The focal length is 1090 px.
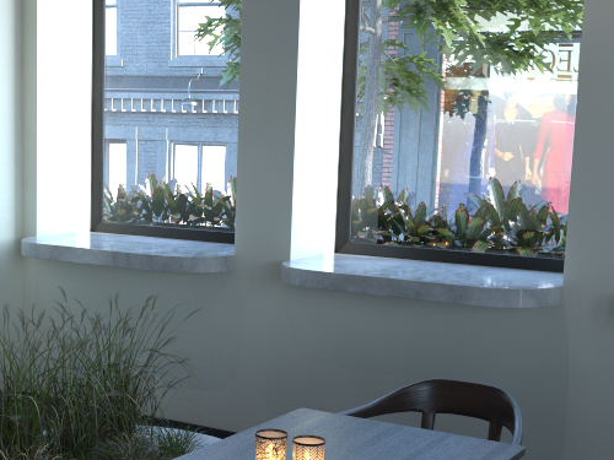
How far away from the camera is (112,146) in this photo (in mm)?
6326

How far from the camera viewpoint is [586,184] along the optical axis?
4.57 metres

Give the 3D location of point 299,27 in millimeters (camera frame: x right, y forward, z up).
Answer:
(-41, 5153, 938)

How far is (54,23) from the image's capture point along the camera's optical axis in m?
6.03

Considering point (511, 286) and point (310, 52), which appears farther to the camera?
point (310, 52)

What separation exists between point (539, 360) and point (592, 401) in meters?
0.27

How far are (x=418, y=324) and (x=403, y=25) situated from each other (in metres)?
1.51

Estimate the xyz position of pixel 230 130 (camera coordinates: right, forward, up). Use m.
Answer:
(-0.42, 5.94, 0.54)

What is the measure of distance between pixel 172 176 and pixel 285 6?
4.50 feet

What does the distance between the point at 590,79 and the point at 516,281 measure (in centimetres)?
88

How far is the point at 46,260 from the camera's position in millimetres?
5969

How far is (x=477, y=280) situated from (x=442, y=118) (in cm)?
101

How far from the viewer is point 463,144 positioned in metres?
5.33

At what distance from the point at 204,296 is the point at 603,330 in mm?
1965

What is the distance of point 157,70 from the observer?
614 cm

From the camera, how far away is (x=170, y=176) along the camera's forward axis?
6.14m

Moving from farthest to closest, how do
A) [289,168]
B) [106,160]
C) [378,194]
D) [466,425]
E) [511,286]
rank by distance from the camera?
[106,160] > [378,194] > [289,168] > [466,425] > [511,286]

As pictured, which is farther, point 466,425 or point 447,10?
point 447,10

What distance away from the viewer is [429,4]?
5378mm

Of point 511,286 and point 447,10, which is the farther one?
point 447,10

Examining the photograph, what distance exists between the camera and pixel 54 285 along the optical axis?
5.95 meters

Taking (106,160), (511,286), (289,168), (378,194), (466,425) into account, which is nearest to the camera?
(511,286)

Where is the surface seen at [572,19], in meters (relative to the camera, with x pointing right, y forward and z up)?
(1.18, 5.06, 0.94)
